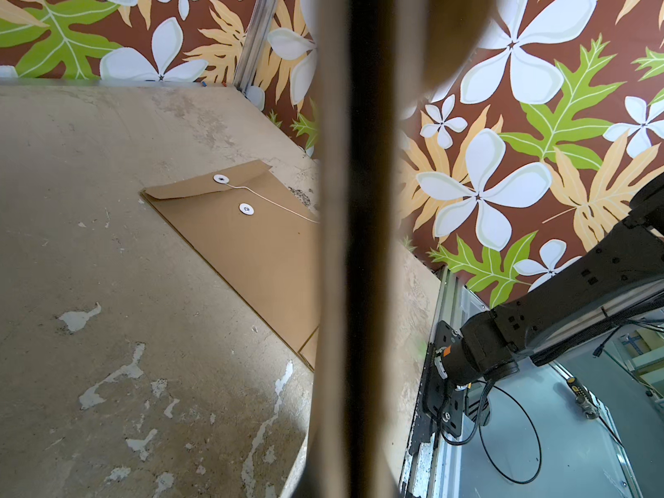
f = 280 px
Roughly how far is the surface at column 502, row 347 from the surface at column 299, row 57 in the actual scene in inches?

29.1

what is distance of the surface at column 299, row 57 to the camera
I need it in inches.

27.6

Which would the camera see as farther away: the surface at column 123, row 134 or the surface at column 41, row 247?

surface at column 123, row 134

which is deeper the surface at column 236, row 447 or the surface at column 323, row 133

surface at column 236, row 447

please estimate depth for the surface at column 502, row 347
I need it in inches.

15.4

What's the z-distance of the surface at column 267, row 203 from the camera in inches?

20.4

